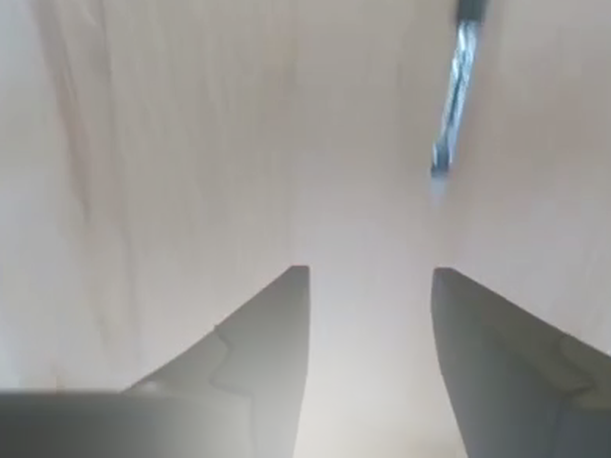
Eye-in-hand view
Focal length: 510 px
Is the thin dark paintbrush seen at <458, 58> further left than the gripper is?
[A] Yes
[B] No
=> B
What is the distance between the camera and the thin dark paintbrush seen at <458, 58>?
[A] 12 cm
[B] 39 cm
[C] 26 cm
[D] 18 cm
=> A
